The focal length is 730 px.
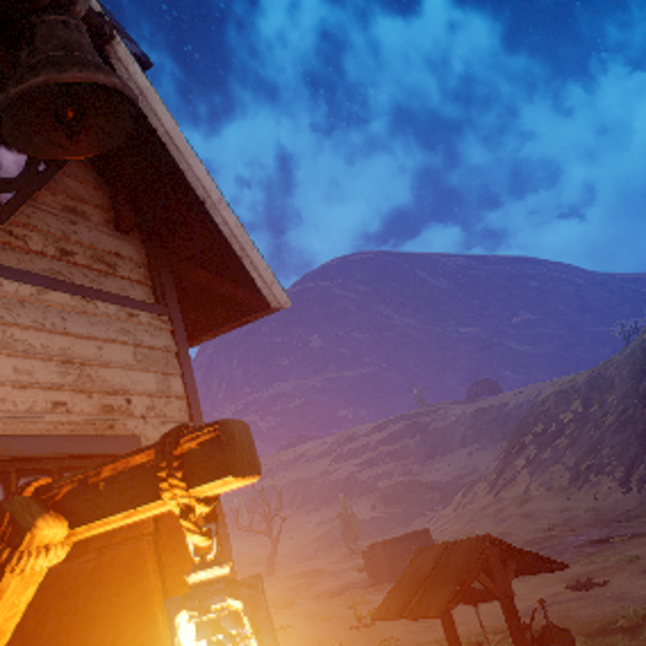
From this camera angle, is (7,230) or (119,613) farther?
(7,230)

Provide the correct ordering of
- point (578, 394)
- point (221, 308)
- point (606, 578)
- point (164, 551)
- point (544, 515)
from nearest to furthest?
point (164, 551), point (221, 308), point (606, 578), point (544, 515), point (578, 394)

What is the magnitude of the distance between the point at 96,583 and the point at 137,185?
4.04m

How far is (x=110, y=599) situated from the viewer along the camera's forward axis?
333 centimetres

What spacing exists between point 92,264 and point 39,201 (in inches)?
26.1

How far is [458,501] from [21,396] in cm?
4799

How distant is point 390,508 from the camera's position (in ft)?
231

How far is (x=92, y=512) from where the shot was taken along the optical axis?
1.78 metres

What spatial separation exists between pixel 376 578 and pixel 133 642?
32.0 metres

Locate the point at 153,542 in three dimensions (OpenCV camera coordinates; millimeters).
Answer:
(-762, 960, 3290)

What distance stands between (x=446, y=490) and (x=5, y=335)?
226 feet

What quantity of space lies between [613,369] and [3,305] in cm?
5069

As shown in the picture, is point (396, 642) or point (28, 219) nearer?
point (28, 219)

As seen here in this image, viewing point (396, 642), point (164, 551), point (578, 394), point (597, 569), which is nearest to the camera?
point (164, 551)

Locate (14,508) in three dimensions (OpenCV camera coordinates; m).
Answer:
(-0.74, 0.43, 1.74)

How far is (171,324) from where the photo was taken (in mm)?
6575

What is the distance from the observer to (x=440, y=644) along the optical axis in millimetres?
15402

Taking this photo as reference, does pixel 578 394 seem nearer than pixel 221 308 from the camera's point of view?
No

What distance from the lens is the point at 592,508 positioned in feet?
120

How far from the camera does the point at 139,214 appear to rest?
669cm

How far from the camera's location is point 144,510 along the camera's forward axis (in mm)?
1729

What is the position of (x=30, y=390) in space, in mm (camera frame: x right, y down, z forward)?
(-1951, 429, 4791)

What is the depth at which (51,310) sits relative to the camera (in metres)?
5.22
